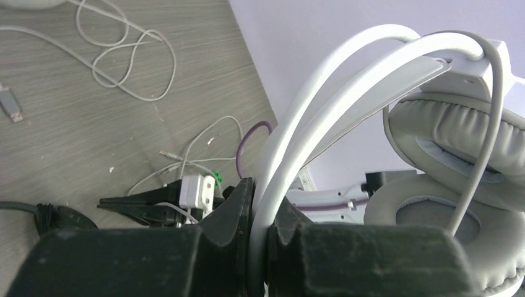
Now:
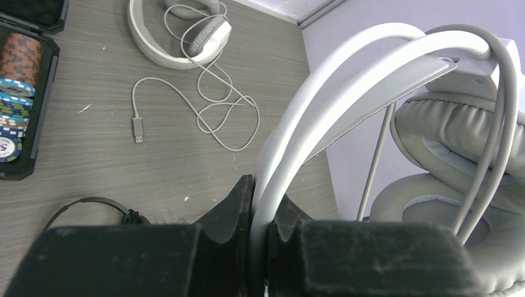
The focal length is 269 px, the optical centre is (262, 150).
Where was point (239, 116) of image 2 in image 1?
[148, 58]
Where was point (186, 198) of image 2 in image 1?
[111, 169]
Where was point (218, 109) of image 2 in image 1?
[117, 54]
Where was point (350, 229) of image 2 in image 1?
on the gripper
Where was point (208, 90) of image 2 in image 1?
[96, 31]
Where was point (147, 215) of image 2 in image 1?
[67, 201]
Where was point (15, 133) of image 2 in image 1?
out of view
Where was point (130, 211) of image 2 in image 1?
[39, 206]
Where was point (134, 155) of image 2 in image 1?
[19, 138]
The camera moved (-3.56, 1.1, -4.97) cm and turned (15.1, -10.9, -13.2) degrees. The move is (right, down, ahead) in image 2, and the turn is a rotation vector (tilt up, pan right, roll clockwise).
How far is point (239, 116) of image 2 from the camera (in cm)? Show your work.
Same point in image 1: (148, 58)
Lens distortion: small
Without the rotation = (148, 58) rotated by (-15.1, 10.9, 13.2) degrees = (222, 119)
Parallax in x = 222 - 239 = -17 px
Pixels from centre = 222 - 262 = -40 px
Depth = (focal length * move right - pixels from centre * move ahead) / parallax = (269 * (-3.56) - (-40) * (-4.97)) / (-17) = (-957.64 - 198.8) / (-17) = -1156.44 / (-17) = 68.0 cm
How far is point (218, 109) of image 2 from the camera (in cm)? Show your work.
Same point in image 1: (117, 54)
Lens distortion: small
Without the rotation = (117, 54) rotated by (-15.1, 10.9, 13.2) degrees = (198, 111)
Parallax in x = 198 - 218 = -20 px
Pixels from centre = 198 - 262 = -64 px
Depth = (focal length * move right - pixels from centre * move ahead) / parallax = (269 * (-3.56) - (-64) * (-4.97)) / (-20) = (-957.64 - 318.08) / (-20) = -1275.72 / (-20) = 63.8 cm
